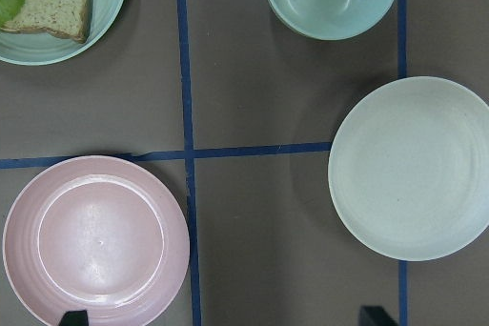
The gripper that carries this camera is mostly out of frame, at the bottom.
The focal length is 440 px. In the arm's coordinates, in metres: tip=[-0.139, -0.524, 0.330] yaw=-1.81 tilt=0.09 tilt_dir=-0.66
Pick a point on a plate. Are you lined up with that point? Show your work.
Plate: at (409, 160)
Where the gripper would land: (189, 201)
Gap right in the picture ≈ 0.248 m
Gap up in the picture ≈ 0.041 m
Picture right, in the arm's axes = (cos(yaw), sin(yaw)) = (cos(-1.81), sin(-1.81)) = (-0.237, -0.972)
Picture up, in the arm's axes = (-sin(yaw), cos(yaw)) = (0.972, -0.237)
Move = gap right × picture right + gap up × picture up = 0.248 × (-0.237, -0.972) + 0.041 × (0.972, -0.237) = (-0.019, -0.251) m
Goal = tip + move = (-0.139, -0.524) + (-0.019, -0.251) = (-0.158, -0.775) m
Distance to move = √((-0.019)² + (-0.251)²) = 0.252 m
Lined up (within 0.02 m)? 0.252 ≥ 0.02, so no
